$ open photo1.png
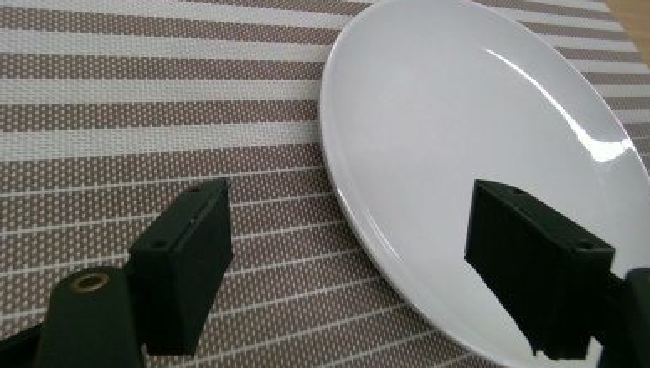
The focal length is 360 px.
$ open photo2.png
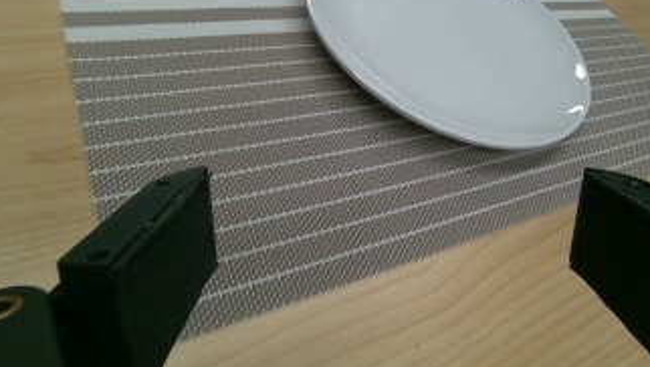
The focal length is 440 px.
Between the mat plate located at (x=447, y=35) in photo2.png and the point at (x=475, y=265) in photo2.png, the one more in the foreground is the point at (x=475, y=265) in photo2.png.
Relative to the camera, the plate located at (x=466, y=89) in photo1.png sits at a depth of 213 mm.
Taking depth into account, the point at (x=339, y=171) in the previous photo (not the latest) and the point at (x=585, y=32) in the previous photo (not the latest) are 285 mm apart.
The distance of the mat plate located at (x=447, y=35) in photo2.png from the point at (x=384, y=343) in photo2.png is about 216 mm.
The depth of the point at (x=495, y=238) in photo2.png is 216 mm.
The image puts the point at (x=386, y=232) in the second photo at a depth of 201 mm.
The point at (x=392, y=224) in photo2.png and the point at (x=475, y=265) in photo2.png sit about 44 mm from each other.
